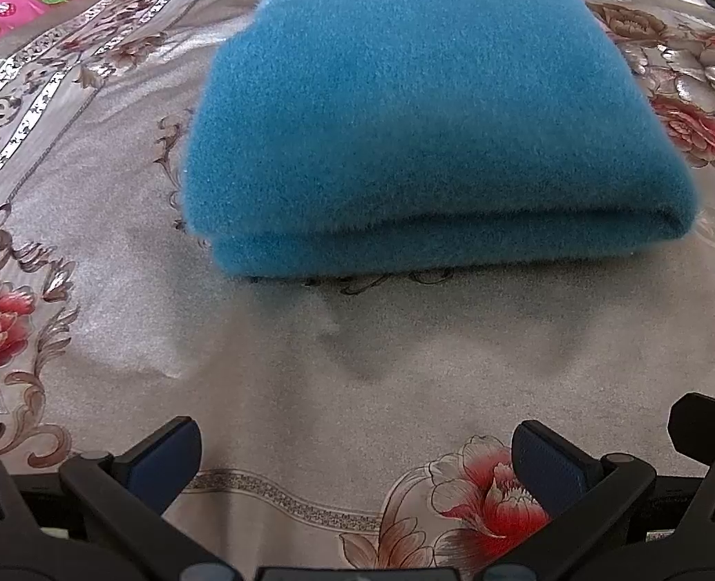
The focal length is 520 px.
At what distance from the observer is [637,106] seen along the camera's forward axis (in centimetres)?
19.1

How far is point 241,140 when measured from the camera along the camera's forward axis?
0.188m

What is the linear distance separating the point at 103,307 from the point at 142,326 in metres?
0.026

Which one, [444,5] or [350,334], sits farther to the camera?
[444,5]

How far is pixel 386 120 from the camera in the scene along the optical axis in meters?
0.197

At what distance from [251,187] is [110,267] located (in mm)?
94

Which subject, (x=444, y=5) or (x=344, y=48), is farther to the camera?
(x=444, y=5)

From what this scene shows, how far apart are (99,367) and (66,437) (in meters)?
0.034

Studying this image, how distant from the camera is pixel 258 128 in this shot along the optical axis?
7.50 inches

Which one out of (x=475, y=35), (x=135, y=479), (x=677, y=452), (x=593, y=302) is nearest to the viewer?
(x=135, y=479)

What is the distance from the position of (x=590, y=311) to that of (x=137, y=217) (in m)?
0.219

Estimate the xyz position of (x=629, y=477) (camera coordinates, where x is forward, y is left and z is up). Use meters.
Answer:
(0.077, -0.048, -0.033)

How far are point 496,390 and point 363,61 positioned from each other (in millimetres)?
153

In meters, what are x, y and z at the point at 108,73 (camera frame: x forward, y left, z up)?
(0.361, 0.205, 0.180)

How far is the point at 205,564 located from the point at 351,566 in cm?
9.5

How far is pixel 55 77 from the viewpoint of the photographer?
1.191 feet

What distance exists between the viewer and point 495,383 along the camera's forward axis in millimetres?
178

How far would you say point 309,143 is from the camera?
0.627ft

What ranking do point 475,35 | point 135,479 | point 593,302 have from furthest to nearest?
1. point 475,35
2. point 593,302
3. point 135,479

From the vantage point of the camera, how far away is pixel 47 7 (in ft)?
1.638

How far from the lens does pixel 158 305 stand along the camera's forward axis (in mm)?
212

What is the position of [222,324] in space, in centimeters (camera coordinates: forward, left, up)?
(20.4, 5.5, -1.4)
